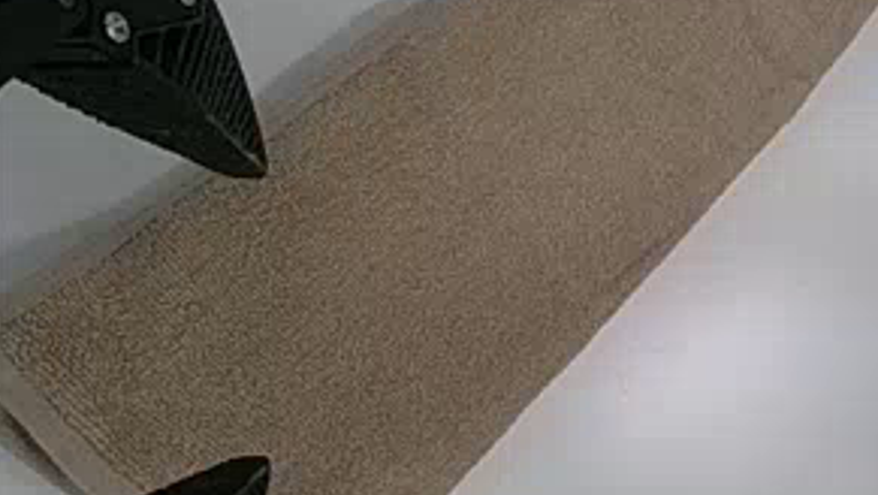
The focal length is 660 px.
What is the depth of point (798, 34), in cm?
39.8
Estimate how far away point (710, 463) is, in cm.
38.9
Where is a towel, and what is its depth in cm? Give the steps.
Location: (472, 239)
Endpoints: (330, 71), (605, 320)
Size in pixels = sqrt((605 - 330)^2 + (320 - 71)^2) = 371 px
Actual size: about 16.6 cm
Distance from the camera = focal length * actual size / size in pixels = 660 * 16.6 / 371 = 29.5 cm
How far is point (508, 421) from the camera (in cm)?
30.2
